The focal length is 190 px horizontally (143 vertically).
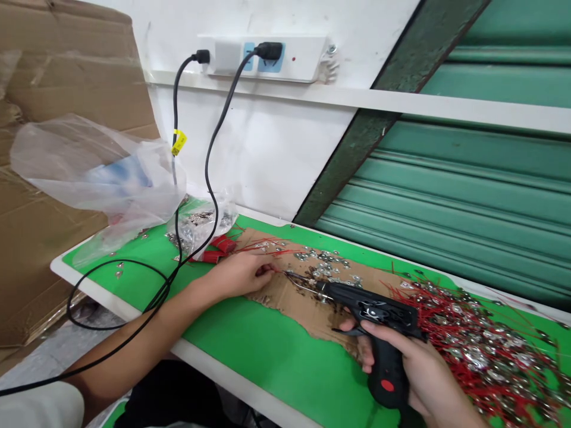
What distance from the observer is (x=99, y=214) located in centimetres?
33.5

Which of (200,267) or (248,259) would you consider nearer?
(248,259)

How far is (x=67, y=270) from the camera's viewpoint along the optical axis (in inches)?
10.60

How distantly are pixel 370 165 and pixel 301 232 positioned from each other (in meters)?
0.231

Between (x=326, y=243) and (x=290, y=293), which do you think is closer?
(x=290, y=293)

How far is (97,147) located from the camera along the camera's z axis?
26.5 centimetres

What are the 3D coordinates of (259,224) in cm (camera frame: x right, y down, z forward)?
(-6.9, 3.6, 47.4)

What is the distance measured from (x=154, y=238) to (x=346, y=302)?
15.83 inches

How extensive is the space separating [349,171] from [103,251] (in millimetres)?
546

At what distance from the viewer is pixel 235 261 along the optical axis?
0.991 feet

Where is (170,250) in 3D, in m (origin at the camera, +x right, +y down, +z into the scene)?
(-0.248, 0.108, 0.354)

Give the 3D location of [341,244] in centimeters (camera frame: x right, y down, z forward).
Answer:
(12.4, 9.7, 49.1)

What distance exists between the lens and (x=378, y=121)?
0.312 m

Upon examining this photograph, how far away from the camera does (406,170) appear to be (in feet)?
1.275

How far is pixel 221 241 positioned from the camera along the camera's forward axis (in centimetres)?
37.3

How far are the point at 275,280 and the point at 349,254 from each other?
20.1cm

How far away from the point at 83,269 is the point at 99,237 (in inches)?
3.60

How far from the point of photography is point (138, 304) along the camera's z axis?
0.263 metres

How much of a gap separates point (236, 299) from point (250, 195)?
0.330 m

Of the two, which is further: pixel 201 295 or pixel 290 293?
pixel 290 293

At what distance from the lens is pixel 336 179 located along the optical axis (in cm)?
40.9
